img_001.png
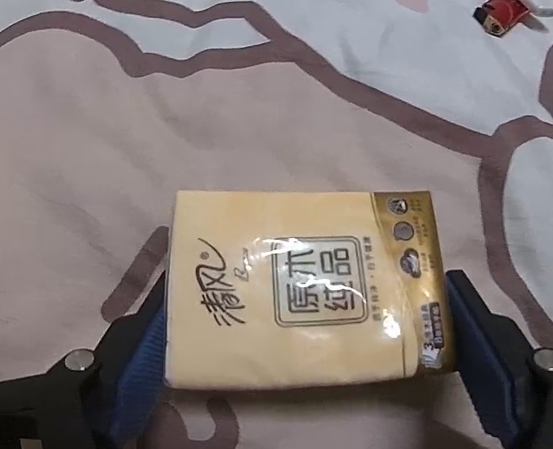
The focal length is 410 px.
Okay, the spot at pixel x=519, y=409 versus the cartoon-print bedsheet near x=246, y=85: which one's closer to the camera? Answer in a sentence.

From the camera's viewpoint, the closer of the spot at pixel x=519, y=409 and the cartoon-print bedsheet near x=246, y=85 is the spot at pixel x=519, y=409.

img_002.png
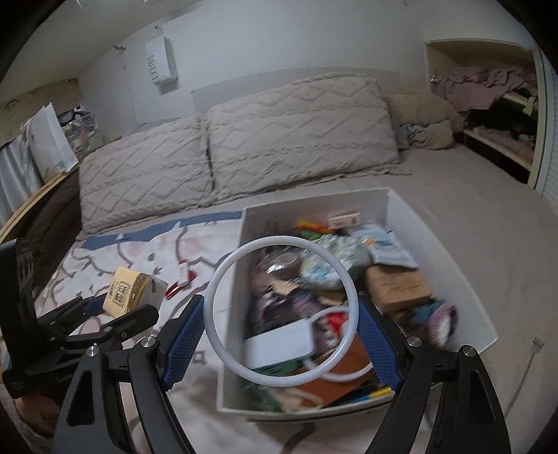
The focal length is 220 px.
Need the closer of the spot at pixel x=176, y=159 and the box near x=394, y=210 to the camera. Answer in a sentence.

Between the spot at pixel x=176, y=159 and the box near x=394, y=210, the one more in the foreground is the box near x=394, y=210.

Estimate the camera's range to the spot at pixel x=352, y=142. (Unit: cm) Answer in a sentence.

The spot at pixel x=352, y=142 is at a depth of 62.6 centimeters.

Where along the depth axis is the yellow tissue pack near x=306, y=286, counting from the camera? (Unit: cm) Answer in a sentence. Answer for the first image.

Looking through the camera, the yellow tissue pack near x=306, y=286 is about 9.9 centimeters away.

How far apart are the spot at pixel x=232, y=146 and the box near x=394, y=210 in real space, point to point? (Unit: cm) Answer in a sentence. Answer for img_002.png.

Measured point to point, the spot at pixel x=232, y=146 and the box near x=394, y=210 are 56.2 centimeters apart.

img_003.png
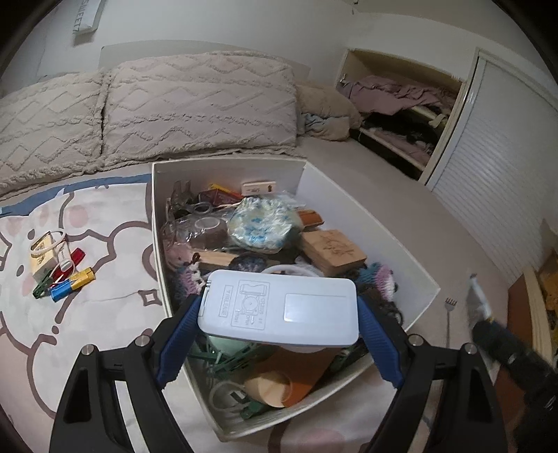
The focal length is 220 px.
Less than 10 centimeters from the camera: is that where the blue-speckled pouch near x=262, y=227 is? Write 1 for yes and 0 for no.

0

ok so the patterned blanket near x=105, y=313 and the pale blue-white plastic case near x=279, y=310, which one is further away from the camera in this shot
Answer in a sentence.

Given the patterned blanket near x=105, y=313 and the pale blue-white plastic case near x=279, y=310, the farther one from the lens is the patterned blanket.

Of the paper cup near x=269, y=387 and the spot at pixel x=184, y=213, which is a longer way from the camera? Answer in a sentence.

In this photo, of the paper cup near x=269, y=387 and the spot at pixel x=184, y=213, the more distant one is the spot at pixel x=184, y=213.

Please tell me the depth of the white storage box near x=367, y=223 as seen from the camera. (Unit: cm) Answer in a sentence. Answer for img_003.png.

The estimated depth of the white storage box near x=367, y=223 from the camera is 27.9 centimeters.

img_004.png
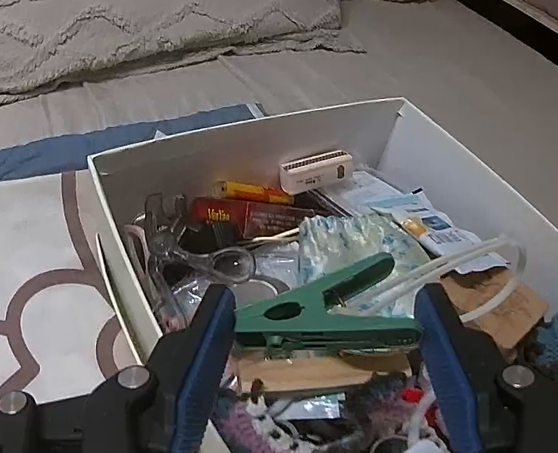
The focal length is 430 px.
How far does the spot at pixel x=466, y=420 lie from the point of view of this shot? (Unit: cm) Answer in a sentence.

Along the camera's viewing axis, the spot at pixel x=466, y=420 is 6.9 centimeters out.

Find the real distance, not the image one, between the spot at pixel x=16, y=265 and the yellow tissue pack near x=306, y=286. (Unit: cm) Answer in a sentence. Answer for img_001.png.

The yellow tissue pack near x=306, y=286 lies at a distance from the spot at pixel x=16, y=265 of about 8.8 centimeters.

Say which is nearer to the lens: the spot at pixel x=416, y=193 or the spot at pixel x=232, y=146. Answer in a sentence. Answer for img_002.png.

In the depth comparison of the spot at pixel x=416, y=193 and the spot at pixel x=232, y=146, the closer one is the spot at pixel x=416, y=193.

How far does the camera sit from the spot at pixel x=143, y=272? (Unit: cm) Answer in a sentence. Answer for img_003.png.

The picture puts the spot at pixel x=143, y=272 at a depth of 24.3 centimeters.

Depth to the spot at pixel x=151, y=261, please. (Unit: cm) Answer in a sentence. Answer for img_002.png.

The spot at pixel x=151, y=261 appears at a camera distance of 46.0 centimeters.

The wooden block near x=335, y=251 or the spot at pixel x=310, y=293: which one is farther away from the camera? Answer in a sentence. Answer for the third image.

As for the wooden block near x=335, y=251 and the spot at pixel x=310, y=293, the farther away is the wooden block near x=335, y=251.

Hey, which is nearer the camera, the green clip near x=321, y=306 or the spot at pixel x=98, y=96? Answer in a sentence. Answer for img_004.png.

For the green clip near x=321, y=306 versus the spot at pixel x=98, y=96, closer to the camera is the green clip near x=321, y=306.

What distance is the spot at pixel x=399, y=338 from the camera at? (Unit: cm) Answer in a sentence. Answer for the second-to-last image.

The scene depth at the spot at pixel x=399, y=338 is 6.9 centimeters.

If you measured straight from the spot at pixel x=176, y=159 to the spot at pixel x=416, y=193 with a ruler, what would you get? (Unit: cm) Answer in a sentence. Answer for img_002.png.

The segment joining the spot at pixel x=176, y=159 and the spot at pixel x=416, y=193 has a length of 78.4 centimeters.

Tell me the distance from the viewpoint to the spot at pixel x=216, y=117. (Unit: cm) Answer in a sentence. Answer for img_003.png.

From the lens, the spot at pixel x=216, y=117 is about 55.1 centimeters away.

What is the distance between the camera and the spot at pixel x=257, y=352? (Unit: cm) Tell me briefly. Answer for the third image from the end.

The depth of the spot at pixel x=257, y=352 is 20.0 centimeters.

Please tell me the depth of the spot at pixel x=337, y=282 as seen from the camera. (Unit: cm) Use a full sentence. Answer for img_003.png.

The camera's distance to the spot at pixel x=337, y=282 comes out to 10.8 centimeters.

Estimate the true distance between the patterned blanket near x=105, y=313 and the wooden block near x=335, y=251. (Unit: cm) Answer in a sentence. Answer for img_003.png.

The vector from the patterned blanket near x=105, y=313 to the wooden block near x=335, y=251 has a length of 28.9 centimeters.

